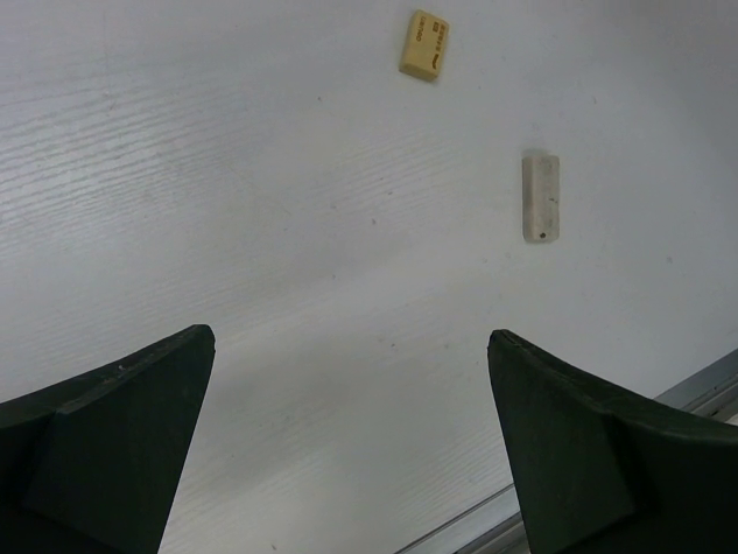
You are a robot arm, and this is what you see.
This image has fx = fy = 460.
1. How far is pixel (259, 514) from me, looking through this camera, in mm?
~247 mm.
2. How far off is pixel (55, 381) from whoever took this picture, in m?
~0.216 m.
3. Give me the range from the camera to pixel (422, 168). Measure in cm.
~27.4 cm.
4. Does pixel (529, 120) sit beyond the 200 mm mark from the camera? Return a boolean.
True
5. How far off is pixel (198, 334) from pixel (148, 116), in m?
~0.144 m.
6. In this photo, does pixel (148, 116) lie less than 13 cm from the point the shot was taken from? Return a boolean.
False
